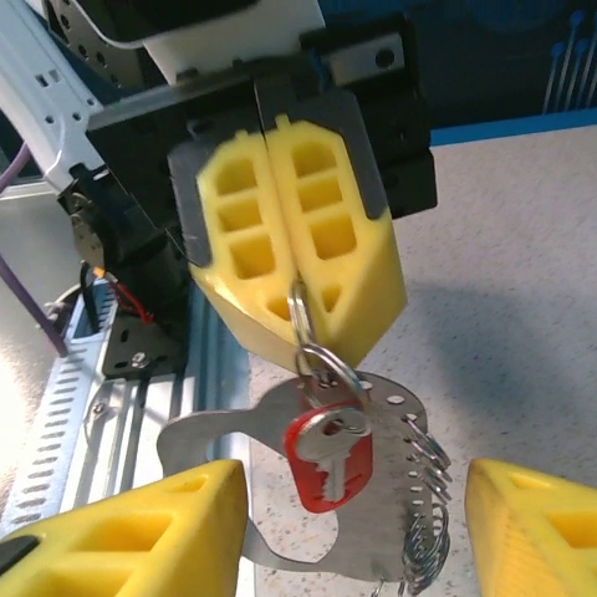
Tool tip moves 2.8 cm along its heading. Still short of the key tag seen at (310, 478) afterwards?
Nope

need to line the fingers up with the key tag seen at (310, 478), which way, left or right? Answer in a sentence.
To grasp the key tag seen at (310, 478), the jaws have to slide left.

